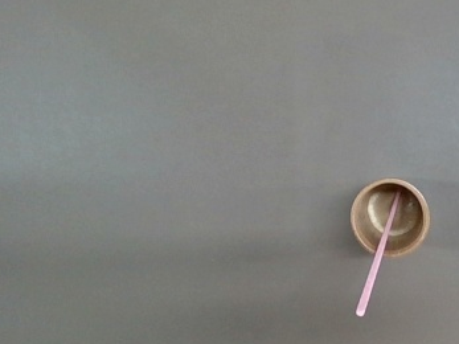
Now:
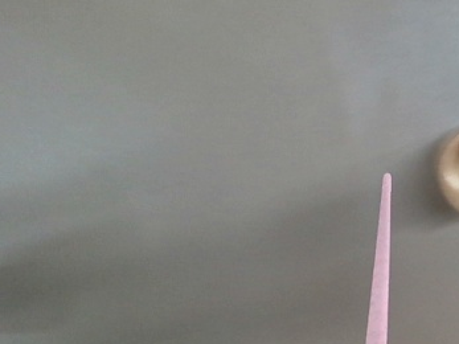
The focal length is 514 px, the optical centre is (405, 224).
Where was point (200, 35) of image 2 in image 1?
[194, 47]
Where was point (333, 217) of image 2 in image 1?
[265, 220]
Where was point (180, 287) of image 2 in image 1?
[121, 248]
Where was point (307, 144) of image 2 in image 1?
[258, 155]
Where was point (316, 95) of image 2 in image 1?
[275, 118]
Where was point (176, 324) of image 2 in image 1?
[109, 279]
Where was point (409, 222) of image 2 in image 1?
[322, 245]
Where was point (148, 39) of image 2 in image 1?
[151, 40]
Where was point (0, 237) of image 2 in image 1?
out of view
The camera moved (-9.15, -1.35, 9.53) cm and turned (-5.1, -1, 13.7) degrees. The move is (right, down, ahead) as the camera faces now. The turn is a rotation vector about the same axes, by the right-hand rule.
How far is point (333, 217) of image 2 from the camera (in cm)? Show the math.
Same point in image 1: (265, 220)
Lens distortion: small
Corrected for the turn = (265, 220) rotated by (5.1, 1, -13.7) degrees = (272, 207)
Shift in x = 272 − 333 = -61 px
Pixels from centre = 272 − 405 = -133 px
Depth = (focal length × move right − pixels from centre × move ahead) / shift = (514 × (-9.15) − (-133) × 9.53) / (-61) = (-4703.1 − (-1267.49)) / (-61) = -3435.61 / (-61) = 56.3 cm
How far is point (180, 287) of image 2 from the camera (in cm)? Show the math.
Same point in image 1: (121, 248)
Lens distortion: small
Corrected for the turn = (121, 248) rotated by (5.1, 1, -13.7) degrees = (142, 267)
Shift in x = 142 − 180 = -38 px
Pixels from centre = 142 − 405 = -263 px
Depth = (focal length × move right − pixels from centre × move ahead) / shift = (514 × (-9.15) − (-263) × 9.53) / (-38) = (-4703.1 − (-2506.39)) / (-38) = -2196.71 / (-38) = 57.8 cm
